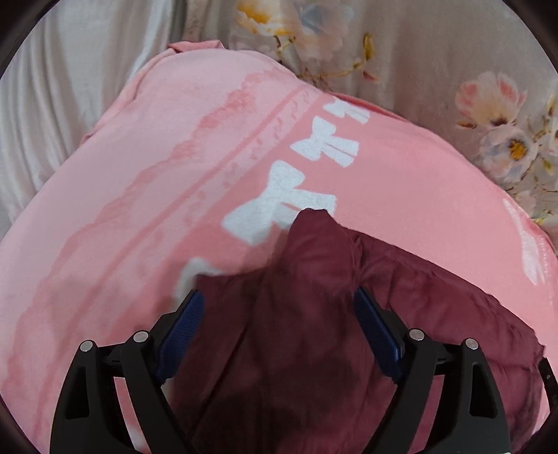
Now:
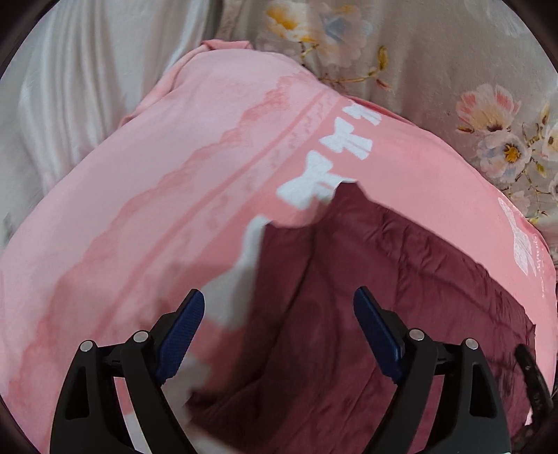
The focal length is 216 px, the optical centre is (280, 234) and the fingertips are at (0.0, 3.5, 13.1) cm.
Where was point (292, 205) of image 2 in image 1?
[243, 240]
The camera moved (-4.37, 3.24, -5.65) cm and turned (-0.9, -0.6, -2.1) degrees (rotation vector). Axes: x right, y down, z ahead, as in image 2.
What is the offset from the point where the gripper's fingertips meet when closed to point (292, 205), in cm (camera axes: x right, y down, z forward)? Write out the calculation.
Same point in image 1: (243, 240)
Lens distortion: small
Without the rotation = (243, 240) rotated by (0.9, 0.6, 2.1) degrees = (245, 235)
Parallax in x = 245 - 292 = -47 px
Pixels from centre = 245 - 280 = -35 px
Depth = (focal length × move right - pixels from centre × move ahead) / parallax = (216 × (-4.37) - (-35) × (-5.65)) / (-47) = (-943.92 - 197.75) / (-47) = -1141.67 / (-47) = 24.3 cm
Right of the camera = (x - centre x) × depth / focal length = (292 - 280) × 24.3 / 216 = 1.4 cm
Down from the camera = (y - centre y) × depth / focal length = (205 - 234) × 24.3 / 216 = -3.3 cm
From the fingertips = (right, down, depth) - fingertips = (1.4, -3.3, 24.3) - (0.0, 3.5, 13.1) = (1.4, -6.8, 11.2) cm
If I closed now, would that point be between the fingertips? no
